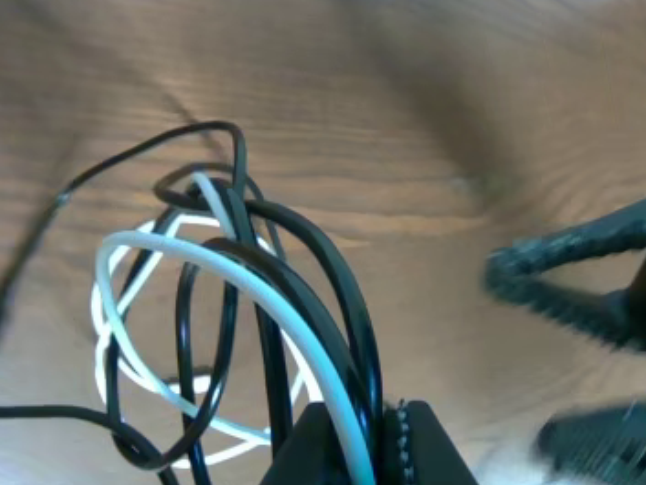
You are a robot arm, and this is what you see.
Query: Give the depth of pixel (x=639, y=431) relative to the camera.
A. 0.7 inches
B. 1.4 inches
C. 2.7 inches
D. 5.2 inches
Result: D
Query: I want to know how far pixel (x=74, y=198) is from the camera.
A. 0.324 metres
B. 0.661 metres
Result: A
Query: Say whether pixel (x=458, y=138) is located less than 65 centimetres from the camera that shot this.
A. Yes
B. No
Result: A
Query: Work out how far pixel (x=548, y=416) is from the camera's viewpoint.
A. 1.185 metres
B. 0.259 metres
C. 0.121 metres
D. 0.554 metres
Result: D
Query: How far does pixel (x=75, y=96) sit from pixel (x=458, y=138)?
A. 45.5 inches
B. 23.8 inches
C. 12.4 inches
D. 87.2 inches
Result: C
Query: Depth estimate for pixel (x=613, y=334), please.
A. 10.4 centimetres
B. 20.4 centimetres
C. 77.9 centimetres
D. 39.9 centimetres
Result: B
